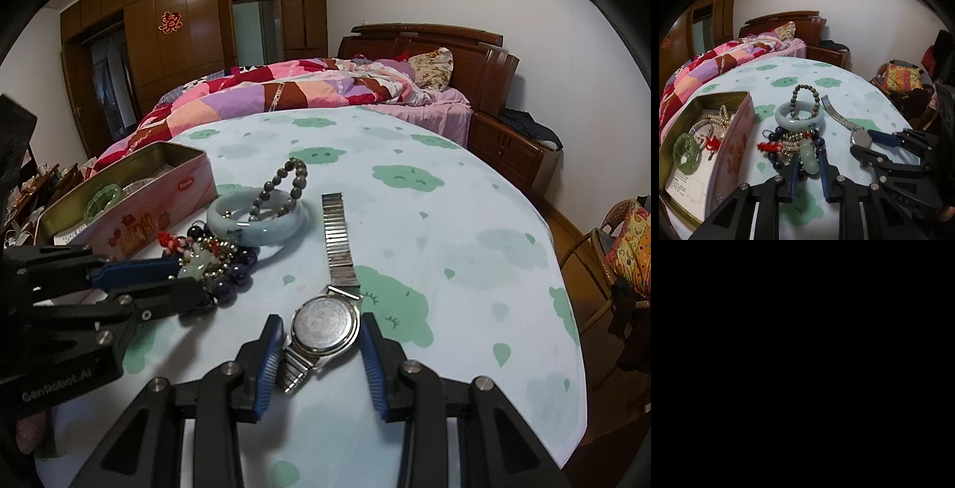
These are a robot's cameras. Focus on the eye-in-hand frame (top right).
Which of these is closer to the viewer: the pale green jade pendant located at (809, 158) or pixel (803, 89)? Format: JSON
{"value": "pale green jade pendant located at (809, 158)"}
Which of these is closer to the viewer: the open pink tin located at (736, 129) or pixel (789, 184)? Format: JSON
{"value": "pixel (789, 184)"}
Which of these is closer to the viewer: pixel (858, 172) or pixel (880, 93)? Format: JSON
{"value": "pixel (858, 172)"}
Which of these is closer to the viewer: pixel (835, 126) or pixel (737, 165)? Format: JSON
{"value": "pixel (737, 165)"}
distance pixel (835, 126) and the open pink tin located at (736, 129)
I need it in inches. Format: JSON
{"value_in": 5.5}
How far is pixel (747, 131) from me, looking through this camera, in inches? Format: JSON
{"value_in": 5.7}
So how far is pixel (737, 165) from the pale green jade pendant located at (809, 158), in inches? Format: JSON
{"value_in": 3.4}
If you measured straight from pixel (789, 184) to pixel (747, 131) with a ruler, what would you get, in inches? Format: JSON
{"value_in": 4.2}
